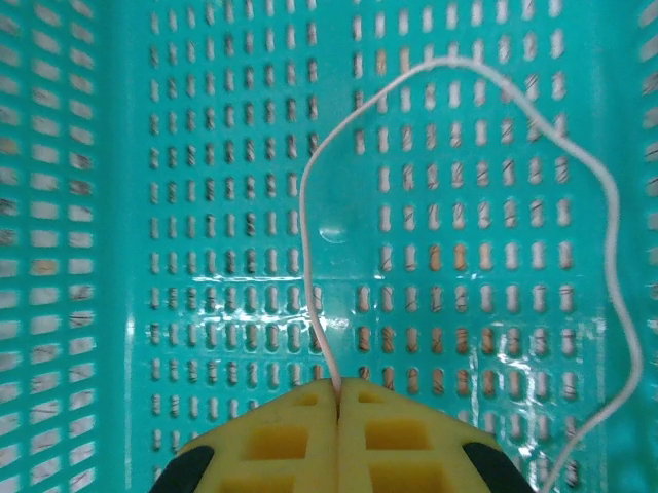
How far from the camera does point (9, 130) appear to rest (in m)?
0.139

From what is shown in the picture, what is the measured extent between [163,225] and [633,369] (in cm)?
18.3

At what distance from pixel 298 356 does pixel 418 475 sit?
10.3 cm

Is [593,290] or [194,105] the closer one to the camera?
[593,290]

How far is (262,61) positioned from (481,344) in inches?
5.55

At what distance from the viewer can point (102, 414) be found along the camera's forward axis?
0.164m

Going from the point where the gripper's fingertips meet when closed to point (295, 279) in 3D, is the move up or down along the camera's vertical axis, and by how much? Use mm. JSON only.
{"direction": "up", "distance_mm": 22}

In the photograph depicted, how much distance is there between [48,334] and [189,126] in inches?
3.88

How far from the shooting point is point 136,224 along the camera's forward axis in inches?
6.82

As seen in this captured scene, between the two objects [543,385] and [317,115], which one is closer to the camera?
[543,385]

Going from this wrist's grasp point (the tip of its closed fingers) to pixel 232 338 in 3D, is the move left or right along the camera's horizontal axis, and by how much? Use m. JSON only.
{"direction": "left", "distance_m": 0.042}

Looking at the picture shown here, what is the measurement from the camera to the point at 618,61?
13.2 cm

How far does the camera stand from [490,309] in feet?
0.476

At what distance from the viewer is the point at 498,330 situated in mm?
144

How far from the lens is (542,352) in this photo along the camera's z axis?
0.140 metres

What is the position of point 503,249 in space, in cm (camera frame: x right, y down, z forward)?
(6.2, 0.1, 14.4)

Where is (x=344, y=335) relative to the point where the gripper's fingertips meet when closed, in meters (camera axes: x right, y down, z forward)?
(0.004, -0.001, 0.062)

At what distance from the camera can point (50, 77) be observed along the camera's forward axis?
0.494ft

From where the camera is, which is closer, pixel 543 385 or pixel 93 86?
pixel 543 385

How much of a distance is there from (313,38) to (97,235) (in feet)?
0.394

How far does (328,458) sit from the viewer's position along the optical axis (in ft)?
0.198

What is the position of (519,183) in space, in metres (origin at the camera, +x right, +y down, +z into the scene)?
(0.067, -0.023, 0.143)

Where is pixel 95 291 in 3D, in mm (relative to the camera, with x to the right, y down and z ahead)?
(-98, 19, 165)

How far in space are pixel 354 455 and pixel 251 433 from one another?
0.019 metres

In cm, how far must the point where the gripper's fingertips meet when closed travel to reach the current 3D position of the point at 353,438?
2.8
